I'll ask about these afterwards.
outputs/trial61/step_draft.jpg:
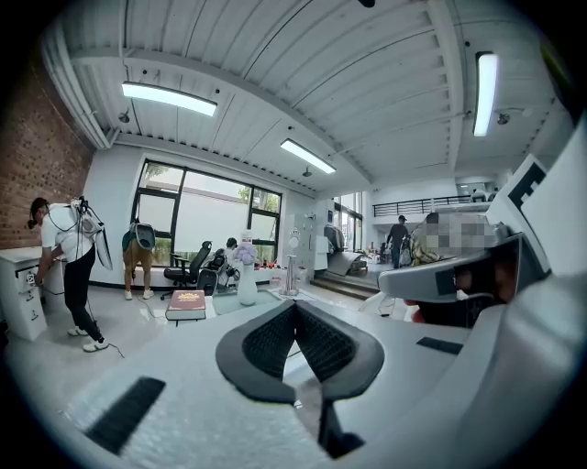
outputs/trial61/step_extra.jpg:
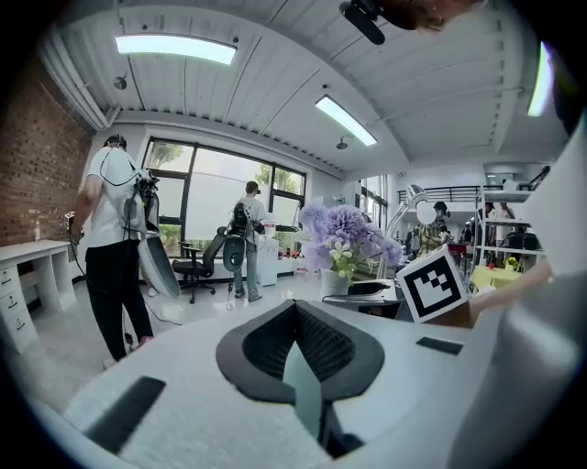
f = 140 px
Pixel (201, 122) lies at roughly 5.6 ft from the camera.
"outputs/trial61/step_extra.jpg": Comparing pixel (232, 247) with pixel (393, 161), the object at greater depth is pixel (393, 161).
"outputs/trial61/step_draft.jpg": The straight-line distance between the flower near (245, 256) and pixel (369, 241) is 21.2 ft.
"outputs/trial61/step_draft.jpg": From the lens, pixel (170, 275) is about 5.4 ft away.
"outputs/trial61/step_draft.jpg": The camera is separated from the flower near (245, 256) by 2.0 ft.
